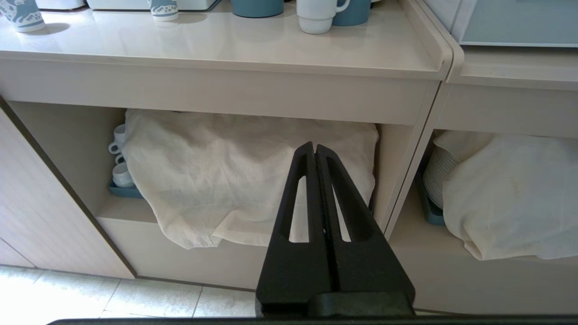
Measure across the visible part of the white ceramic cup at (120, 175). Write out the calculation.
Actual size ≈ 7.2 cm
Opposite edges: (116, 165), (125, 187)
Size in the image = √((125 − 116)² + (187 − 165)²) = 24 px
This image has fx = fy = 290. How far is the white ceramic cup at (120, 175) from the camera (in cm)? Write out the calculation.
Distance = focal length × actual size ÷ size in the image = 290 × 7.2 ÷ 24 = 87.0 cm
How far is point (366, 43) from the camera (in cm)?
52.5
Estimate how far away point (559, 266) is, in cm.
75.9
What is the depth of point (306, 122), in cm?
79.9
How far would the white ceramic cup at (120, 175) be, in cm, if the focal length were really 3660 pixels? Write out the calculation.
Distance = focal length × actual size ÷ size in the image = 3660 × 7.2 ÷ 24 = 1098.0 cm
